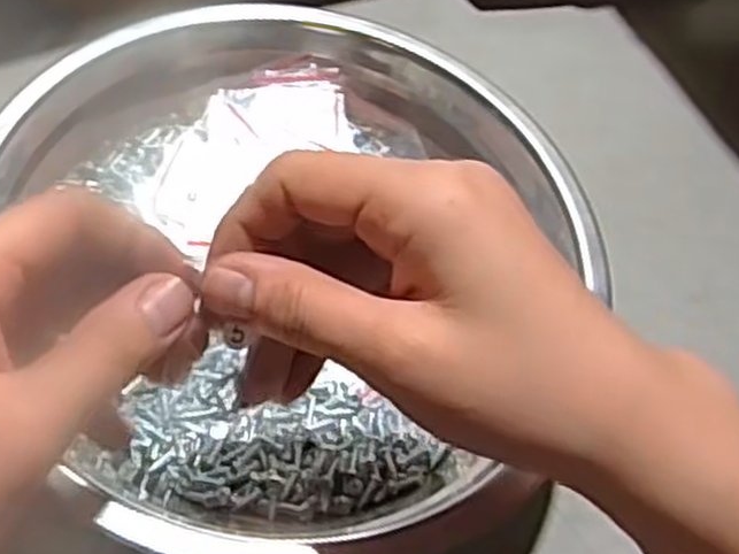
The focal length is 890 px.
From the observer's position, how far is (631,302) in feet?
1.507

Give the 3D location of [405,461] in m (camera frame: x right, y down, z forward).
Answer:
(0.011, 0.066, 0.355)

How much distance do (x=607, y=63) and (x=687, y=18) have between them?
95mm

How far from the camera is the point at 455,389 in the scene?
0.237m

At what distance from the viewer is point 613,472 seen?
0.798 feet

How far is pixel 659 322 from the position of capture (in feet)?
1.489

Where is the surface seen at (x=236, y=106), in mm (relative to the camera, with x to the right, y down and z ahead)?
(-64, -82, 417)

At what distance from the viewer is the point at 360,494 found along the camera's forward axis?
0.344 meters

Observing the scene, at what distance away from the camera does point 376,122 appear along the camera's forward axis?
1.394 feet

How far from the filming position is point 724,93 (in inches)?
21.49

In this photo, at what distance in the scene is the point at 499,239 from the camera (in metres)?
0.241

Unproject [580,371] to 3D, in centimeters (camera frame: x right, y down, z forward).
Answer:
(5.2, 2.2, 24.2)

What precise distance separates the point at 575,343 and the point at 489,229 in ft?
0.117

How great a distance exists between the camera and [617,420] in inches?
9.53
